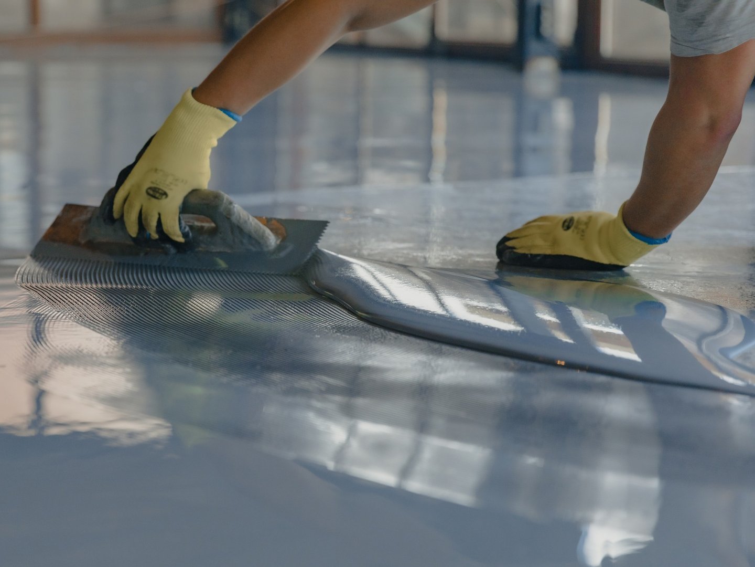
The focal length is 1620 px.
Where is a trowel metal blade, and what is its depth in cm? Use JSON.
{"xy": [166, 256], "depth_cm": 190.5}
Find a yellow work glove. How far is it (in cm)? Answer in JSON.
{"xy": [573, 243], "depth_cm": 195.1}
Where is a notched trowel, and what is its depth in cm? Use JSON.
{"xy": [198, 230], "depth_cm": 193.0}
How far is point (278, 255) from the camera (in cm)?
188.5
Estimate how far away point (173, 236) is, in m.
1.908
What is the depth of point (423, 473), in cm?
134.7
